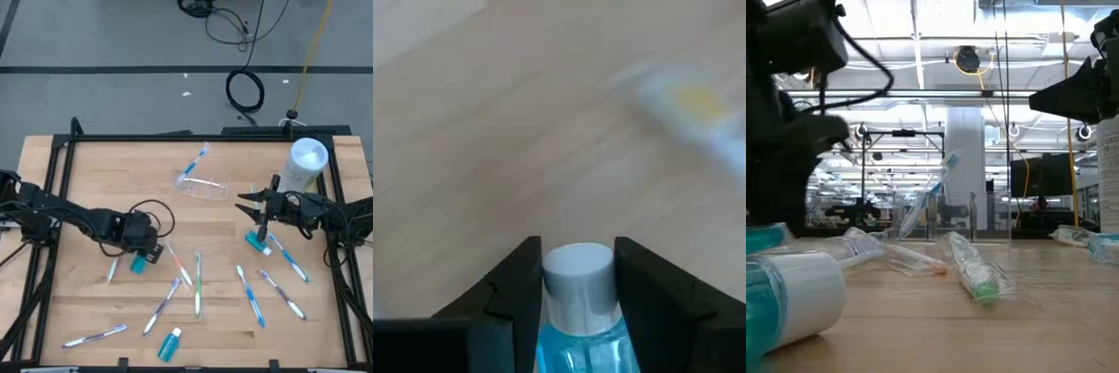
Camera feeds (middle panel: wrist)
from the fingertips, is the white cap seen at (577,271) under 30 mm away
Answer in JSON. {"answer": true}
